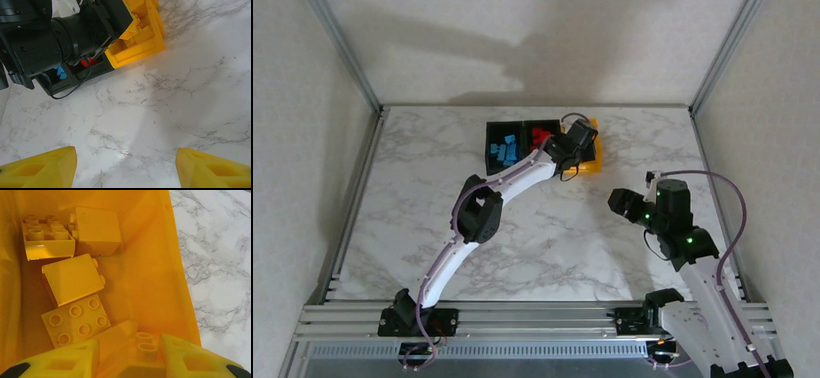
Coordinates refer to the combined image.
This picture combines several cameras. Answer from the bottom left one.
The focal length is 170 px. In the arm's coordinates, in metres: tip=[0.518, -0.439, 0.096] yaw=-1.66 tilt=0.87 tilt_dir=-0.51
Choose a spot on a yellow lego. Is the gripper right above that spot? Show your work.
Yellow lego: at (145, 363)
Spot straight below the gripper: (126, 345)
Offset right in the picture ~ 0.000 m
Offset up in the picture ~ -0.006 m
Picture right, in the arm's axes = (cos(yaw), sin(yaw)) = (cos(-1.66), sin(-1.66)) = (-0.089, -0.996)
Picture up, in the arm's axes = (-sin(yaw), cos(yaw)) = (0.996, -0.089)
Move = offset right * picture right + offset up * picture up = 0.000 * (-0.089, -0.996) + (-0.006) * (0.996, -0.089) = (-0.006, 0.001) m
Target = tip + move = (0.518, -0.439) + (-0.006, 0.001) = (0.512, -0.438) m
Distance to move = sqrt((-0.006)**2 + 0.001**2) = 0.006 m
Lined up (within 0.02 m)? 0.006 < 0.02, so yes
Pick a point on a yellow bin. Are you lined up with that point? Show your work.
Yellow bin: at (161, 253)
Spot straight below the gripper: (126, 345)
Offset right in the picture ~ 0.033 m
Offset up in the picture ~ 0.068 m
Picture right, in the arm's axes = (cos(yaw), sin(yaw)) = (cos(-1.66), sin(-1.66)) = (-0.089, -0.996)
Picture up, in the arm's axes = (-sin(yaw), cos(yaw)) = (0.996, -0.089)
Move = offset right * picture right + offset up * picture up = 0.033 * (-0.089, -0.996) + 0.068 * (0.996, -0.089) = (0.065, -0.039) m
Target = tip + move = (0.518, -0.439) + (0.065, -0.039) = (0.583, -0.478) m
Distance to move = sqrt(0.065**2 + (-0.039)**2) = 0.076 m
Lined up (within 0.02 m)? 0.076 >= 0.02, so no
